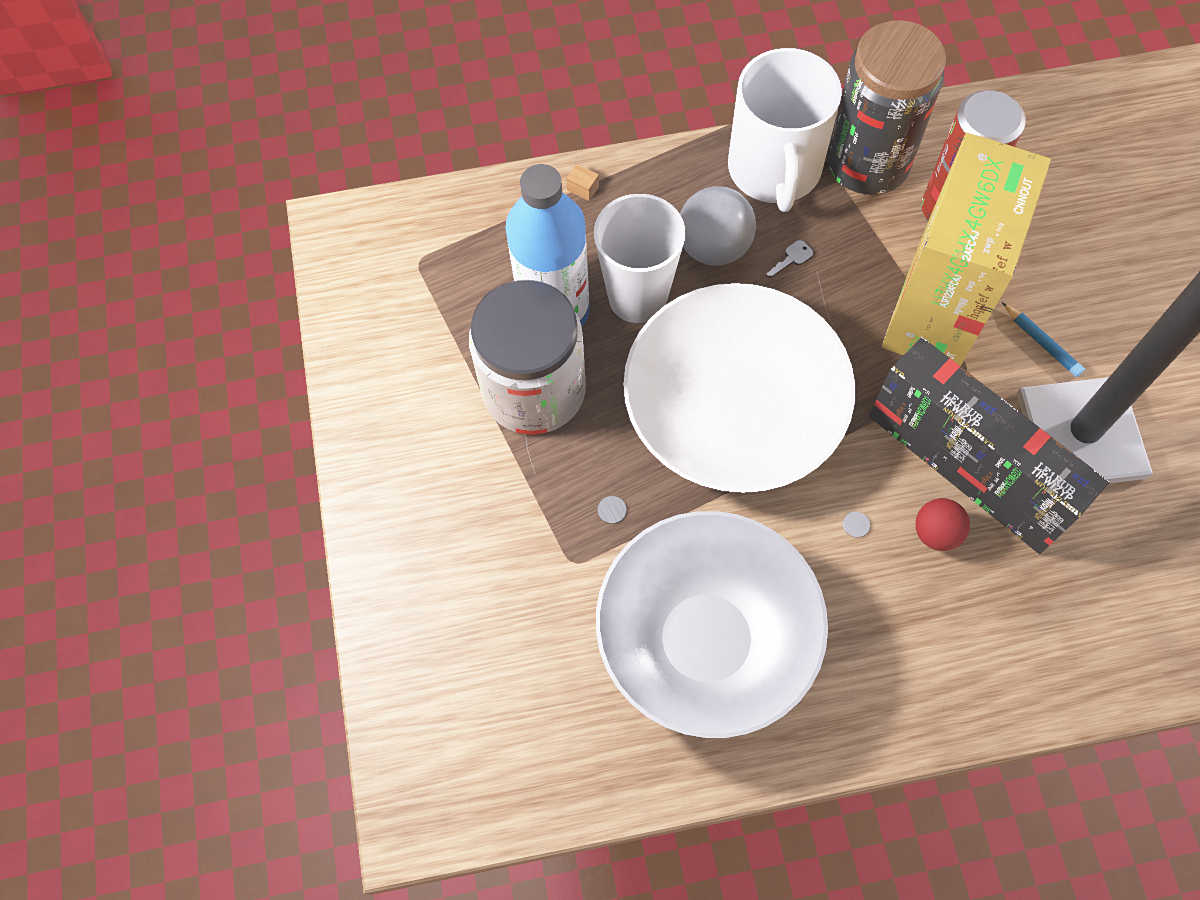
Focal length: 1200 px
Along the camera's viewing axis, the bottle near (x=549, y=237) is 0.894 m out.
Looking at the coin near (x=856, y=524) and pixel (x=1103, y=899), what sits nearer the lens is the coin near (x=856, y=524).
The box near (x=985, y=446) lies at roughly 0.889 m from the camera.
